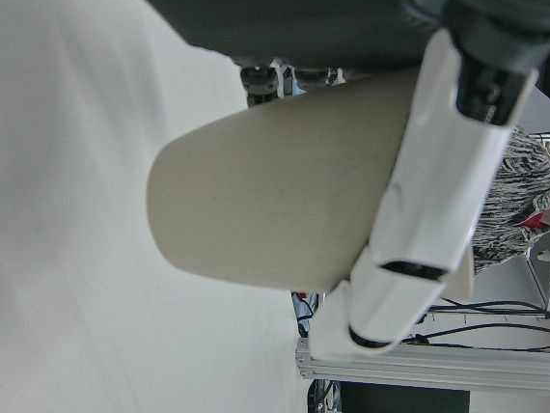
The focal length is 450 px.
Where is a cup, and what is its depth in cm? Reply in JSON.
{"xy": [281, 211], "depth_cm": 11.6}
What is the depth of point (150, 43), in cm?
30.8
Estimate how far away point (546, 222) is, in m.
1.518
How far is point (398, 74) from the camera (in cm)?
11.2
